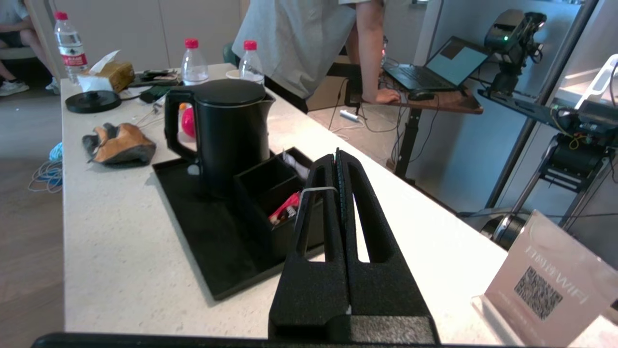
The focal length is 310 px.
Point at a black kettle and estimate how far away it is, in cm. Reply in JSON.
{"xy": [230, 102], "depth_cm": 49.0}
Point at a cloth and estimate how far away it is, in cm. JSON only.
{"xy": [299, 29], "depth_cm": 113.8}
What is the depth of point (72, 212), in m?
0.53
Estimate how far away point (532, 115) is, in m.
1.12
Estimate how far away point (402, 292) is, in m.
0.07
